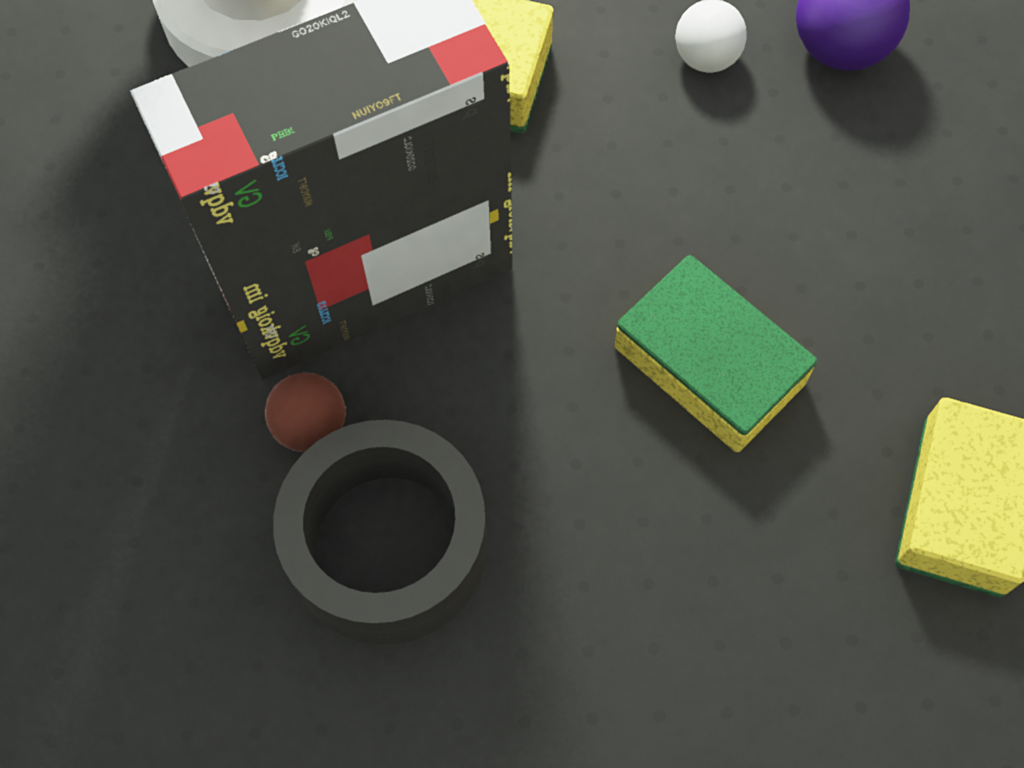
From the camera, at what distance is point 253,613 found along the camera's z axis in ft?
2.254

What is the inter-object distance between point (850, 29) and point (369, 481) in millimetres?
382

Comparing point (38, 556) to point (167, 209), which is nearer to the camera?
point (38, 556)

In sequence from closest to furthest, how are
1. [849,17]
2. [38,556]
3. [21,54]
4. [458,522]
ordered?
[458,522], [38,556], [849,17], [21,54]

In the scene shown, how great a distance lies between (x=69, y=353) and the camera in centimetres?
74.7

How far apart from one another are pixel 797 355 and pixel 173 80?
0.349 meters

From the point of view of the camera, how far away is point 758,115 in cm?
80.7

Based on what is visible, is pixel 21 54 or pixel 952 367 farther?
pixel 21 54

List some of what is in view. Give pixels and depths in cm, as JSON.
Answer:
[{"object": "ball", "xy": [304, 410], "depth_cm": 68.7}]

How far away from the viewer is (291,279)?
2.167 ft

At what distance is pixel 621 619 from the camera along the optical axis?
26.95 inches

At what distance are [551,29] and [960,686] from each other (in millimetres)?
445

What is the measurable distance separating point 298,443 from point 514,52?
26.9 centimetres

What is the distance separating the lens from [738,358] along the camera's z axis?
0.708 m

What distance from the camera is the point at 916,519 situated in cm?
67.3

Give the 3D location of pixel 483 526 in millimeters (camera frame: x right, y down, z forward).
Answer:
(-14, 71, 655)

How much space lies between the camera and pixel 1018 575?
2.162ft

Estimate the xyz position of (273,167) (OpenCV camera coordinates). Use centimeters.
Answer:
(-10.4, -9.4, 57.3)
